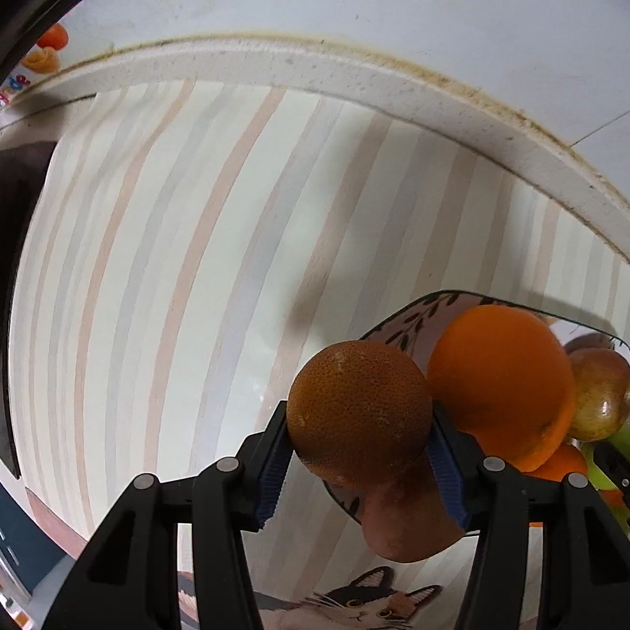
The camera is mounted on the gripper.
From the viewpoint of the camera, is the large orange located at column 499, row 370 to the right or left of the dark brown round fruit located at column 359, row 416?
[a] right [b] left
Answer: [a]
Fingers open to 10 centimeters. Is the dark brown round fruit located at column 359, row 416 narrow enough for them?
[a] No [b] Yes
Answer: [b]
